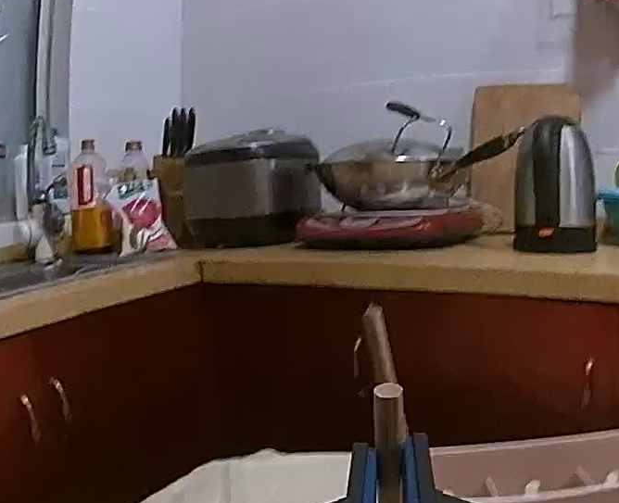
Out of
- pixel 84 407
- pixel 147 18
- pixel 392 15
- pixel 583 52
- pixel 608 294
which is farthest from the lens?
pixel 147 18

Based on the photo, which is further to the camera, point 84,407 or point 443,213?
point 443,213

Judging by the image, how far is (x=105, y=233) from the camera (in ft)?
4.13

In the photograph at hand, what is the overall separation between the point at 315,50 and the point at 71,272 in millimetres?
917

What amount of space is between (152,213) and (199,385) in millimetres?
429

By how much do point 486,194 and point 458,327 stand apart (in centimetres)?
54.4

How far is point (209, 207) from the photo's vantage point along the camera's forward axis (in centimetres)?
117.2

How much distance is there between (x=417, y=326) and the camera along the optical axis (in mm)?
836

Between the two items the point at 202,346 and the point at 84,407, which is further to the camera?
the point at 202,346

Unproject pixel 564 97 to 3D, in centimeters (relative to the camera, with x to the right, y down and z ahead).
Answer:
(56.7, -36.5, 117.0)

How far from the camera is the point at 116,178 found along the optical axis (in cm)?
130.4

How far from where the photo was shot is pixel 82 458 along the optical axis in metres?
0.78

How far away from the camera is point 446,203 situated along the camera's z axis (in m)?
1.08

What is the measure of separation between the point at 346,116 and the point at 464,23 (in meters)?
0.40

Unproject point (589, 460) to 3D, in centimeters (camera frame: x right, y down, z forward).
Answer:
(18.1, 13.5, 32.0)

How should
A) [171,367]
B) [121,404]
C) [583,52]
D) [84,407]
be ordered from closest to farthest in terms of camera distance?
[84,407] < [121,404] < [171,367] < [583,52]

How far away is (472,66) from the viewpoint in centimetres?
129.9

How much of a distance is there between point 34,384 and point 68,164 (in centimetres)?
73.0

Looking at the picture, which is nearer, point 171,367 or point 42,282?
point 42,282

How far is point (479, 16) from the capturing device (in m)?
1.27

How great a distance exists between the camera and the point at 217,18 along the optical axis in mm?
1681

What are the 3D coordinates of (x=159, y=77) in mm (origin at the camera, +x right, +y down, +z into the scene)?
(-478, -551, 1693)

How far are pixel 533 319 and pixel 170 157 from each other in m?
0.96
